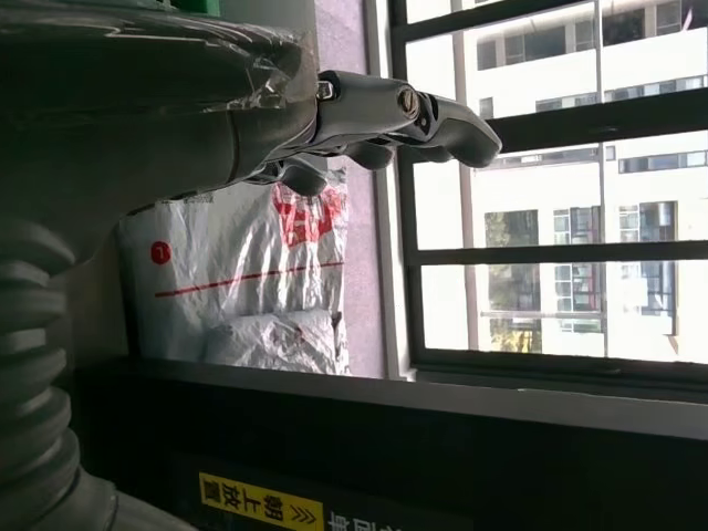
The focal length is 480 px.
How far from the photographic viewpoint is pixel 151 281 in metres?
0.420

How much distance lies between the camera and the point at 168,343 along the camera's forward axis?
0.422 metres

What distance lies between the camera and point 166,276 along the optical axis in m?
0.422

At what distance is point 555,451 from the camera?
208 millimetres

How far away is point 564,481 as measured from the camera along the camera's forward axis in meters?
0.207

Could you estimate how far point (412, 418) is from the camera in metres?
0.240

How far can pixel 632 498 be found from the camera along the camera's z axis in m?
0.194

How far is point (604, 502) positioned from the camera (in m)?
0.200

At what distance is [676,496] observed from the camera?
0.186 meters
